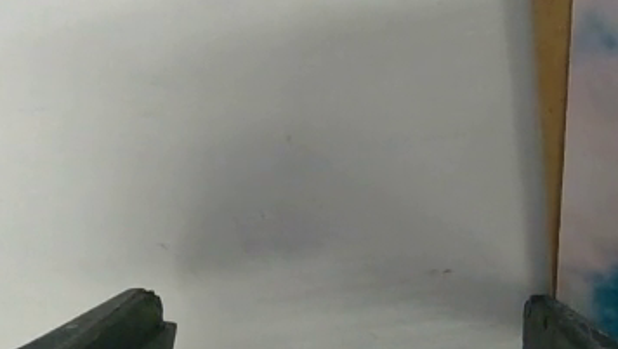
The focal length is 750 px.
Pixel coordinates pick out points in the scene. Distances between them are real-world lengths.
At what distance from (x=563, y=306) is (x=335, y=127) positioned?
52 millimetres

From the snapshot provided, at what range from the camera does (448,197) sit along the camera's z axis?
13.9 cm

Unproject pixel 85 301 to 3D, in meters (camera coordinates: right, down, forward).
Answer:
(-0.050, 0.029, 0.174)

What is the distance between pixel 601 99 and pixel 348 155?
0.152 ft

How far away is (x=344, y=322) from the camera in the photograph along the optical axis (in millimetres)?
156

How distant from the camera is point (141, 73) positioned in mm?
148

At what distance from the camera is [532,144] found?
0.430 feet

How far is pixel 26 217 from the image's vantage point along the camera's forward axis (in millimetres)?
169

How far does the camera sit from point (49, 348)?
0.111 meters

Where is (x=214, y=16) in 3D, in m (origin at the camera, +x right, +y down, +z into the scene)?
(-0.017, -0.028, 0.139)

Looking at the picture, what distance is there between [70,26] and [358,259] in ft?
0.233

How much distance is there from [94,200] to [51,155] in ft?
0.041

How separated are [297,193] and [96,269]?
53 millimetres

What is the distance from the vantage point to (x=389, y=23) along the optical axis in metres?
0.130

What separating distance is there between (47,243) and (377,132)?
0.080 metres

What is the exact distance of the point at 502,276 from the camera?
0.143 meters

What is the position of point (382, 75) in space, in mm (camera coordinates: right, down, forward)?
(13, -17, 134)

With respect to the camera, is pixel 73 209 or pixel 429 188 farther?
pixel 73 209

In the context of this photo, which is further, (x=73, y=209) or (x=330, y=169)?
(x=73, y=209)

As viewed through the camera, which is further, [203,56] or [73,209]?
[73,209]

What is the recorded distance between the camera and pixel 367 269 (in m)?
0.150
